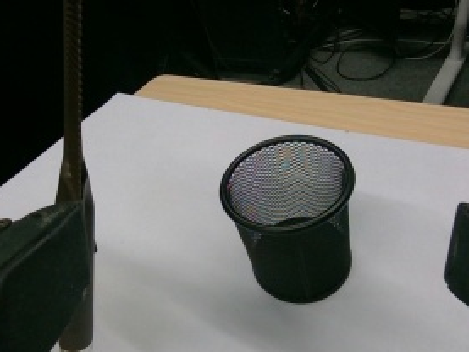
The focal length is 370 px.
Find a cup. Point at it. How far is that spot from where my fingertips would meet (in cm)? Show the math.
Where the fingertips would meet: pixel (261, 210), depth ≈ 11.2 cm
Cup: pixel (290, 178), depth ≈ 28.9 cm
Forward = object depth - fingertip depth = 28.9 - 11.2 = 17.7 cm
Right of the fingertips ≈ 3.6 cm
Down from the fingertips ≈ -1.5 cm
Distance = √(forward² + right² + down²) = √(17.7² + 3.6² + (-1.5)²) = 18.1 cm
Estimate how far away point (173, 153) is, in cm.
46.4
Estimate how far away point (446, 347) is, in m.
0.241
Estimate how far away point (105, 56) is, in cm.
142.3
